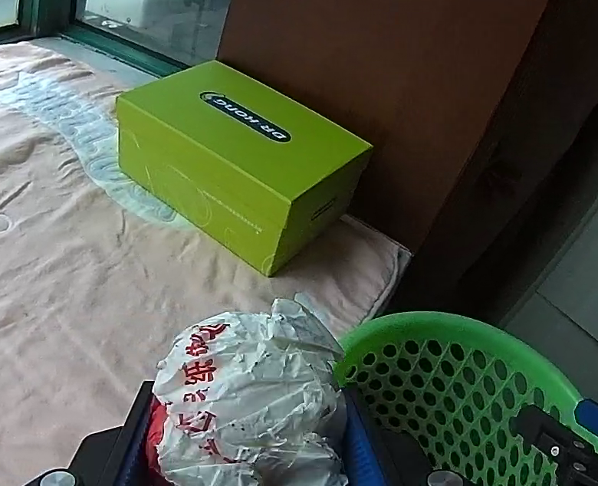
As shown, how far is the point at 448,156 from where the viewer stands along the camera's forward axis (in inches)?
17.57

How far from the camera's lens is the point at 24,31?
69.5cm

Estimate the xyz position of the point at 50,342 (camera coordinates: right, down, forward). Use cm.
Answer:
(-17.2, 6.8, 29.1)

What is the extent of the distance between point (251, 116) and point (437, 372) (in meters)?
0.29

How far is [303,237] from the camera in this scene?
0.43m

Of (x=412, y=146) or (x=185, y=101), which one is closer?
(x=185, y=101)

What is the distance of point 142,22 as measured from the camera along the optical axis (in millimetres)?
947

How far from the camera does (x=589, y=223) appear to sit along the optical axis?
0.61 m

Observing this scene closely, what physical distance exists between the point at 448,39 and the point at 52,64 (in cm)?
56.8

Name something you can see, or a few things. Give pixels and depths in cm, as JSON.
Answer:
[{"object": "pink blanket", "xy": [2, 291], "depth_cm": 30.7}, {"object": "green basket", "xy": [447, 359], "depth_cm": 40.0}, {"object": "lime-green shoebox", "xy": [241, 160], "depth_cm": 37.4}]

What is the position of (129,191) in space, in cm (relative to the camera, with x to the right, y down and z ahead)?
(-16.6, -5.3, 44.4)

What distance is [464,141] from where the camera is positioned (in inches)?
17.06

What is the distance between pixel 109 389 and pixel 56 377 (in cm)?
3.7

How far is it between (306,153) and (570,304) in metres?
0.54

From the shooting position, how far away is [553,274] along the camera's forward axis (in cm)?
66.6

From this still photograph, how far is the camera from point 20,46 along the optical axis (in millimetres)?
630

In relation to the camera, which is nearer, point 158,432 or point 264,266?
point 158,432

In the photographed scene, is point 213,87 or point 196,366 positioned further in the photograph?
point 213,87
